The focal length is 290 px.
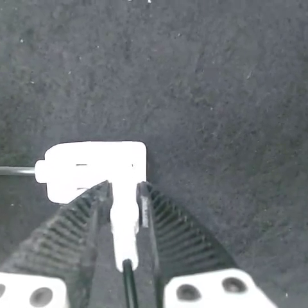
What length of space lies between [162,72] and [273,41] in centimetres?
4.9

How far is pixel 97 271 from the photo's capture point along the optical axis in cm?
18.3

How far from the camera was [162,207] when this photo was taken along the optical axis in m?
0.109

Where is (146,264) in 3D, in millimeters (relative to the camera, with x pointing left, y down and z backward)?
(5, 68, -179)

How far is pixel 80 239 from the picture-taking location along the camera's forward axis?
9.0 centimetres

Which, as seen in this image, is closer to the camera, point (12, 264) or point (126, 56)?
point (12, 264)

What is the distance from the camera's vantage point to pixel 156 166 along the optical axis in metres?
0.152

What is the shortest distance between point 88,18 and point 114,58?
0.064 ft

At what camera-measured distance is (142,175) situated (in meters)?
0.130

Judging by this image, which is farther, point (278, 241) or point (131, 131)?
point (278, 241)

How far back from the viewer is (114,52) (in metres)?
0.129

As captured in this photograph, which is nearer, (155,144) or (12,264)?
(12,264)

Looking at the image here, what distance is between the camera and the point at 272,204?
0.525 ft

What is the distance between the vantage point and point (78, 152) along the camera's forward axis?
0.128m

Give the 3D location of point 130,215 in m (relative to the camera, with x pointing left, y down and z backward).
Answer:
(0.009, 0.025, -0.117)

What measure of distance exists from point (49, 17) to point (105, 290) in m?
0.162
